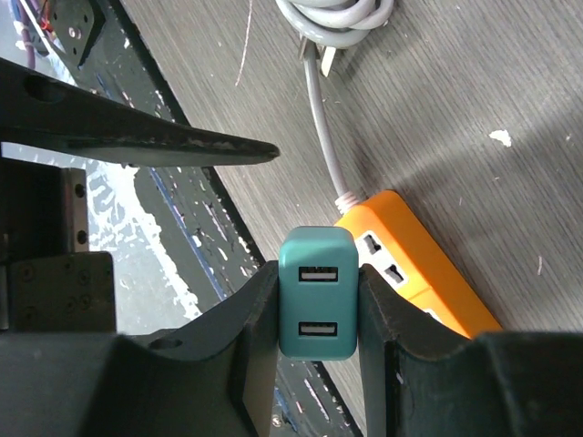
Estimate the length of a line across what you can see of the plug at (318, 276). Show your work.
Real size ≈ 4.4 cm
Endpoints: (318, 227), (318, 360)
Size in pixels = 360 - 227 = 133 px
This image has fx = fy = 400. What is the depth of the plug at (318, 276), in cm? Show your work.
Depth = focal length · real size / size in pixels = 400 · 4.4 / 133 = 13.2 cm
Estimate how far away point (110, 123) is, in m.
0.124
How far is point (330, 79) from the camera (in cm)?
22.9
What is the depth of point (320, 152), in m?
0.248
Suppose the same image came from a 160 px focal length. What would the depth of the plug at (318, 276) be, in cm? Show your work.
Depth = focal length · real size / size in pixels = 160 · 4.4 / 133 = 5.3 cm
